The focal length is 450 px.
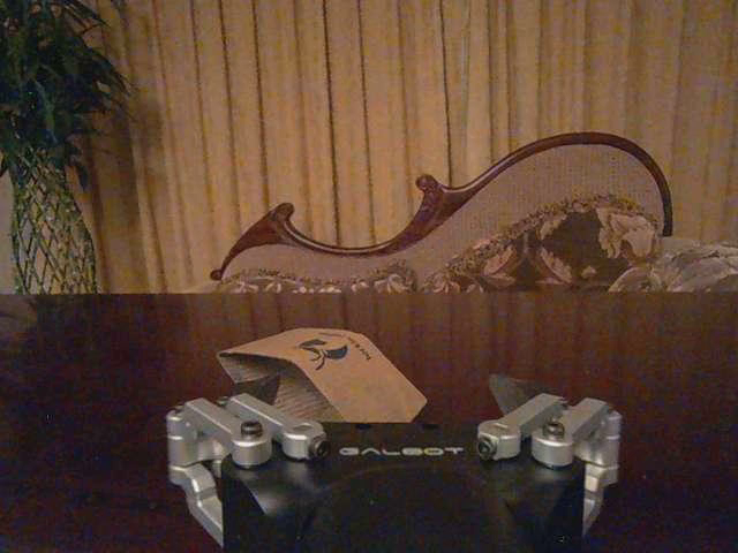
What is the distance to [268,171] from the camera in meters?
2.300

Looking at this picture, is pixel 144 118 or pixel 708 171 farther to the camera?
pixel 144 118

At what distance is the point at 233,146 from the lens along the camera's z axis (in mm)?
2306

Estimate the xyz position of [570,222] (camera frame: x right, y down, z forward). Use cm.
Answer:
(59.8, -16.4, 130.2)

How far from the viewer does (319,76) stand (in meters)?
2.136

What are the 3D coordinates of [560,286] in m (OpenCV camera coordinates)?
(0.561, 0.019, 1.280)

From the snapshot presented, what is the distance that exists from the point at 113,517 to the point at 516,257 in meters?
1.304

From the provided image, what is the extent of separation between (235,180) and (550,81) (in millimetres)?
1571

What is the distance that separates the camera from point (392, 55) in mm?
2053

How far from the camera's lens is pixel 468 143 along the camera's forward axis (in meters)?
2.051

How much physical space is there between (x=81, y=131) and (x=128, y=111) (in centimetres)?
55.9

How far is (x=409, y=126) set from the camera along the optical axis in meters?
2.102

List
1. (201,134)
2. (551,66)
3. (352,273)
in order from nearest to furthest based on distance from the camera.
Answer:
1. (352,273)
2. (551,66)
3. (201,134)

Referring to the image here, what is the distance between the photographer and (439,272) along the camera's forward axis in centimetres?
142.1

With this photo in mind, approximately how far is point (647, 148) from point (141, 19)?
2.492 meters

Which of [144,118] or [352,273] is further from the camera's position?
[144,118]

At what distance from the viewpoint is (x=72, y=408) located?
27.8cm
